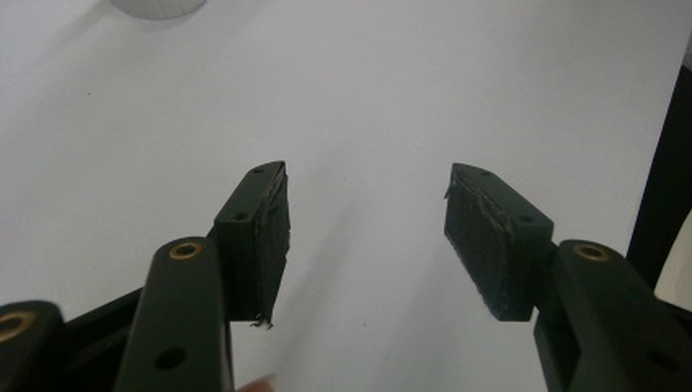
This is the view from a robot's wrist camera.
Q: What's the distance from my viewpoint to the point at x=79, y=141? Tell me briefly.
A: 17 centimetres, roughly.
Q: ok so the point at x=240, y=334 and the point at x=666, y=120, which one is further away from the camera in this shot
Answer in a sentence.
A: The point at x=666, y=120 is more distant.
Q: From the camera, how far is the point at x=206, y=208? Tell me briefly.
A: 16 centimetres.
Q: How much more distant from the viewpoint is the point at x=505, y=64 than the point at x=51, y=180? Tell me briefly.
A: Roughly 6 centimetres.
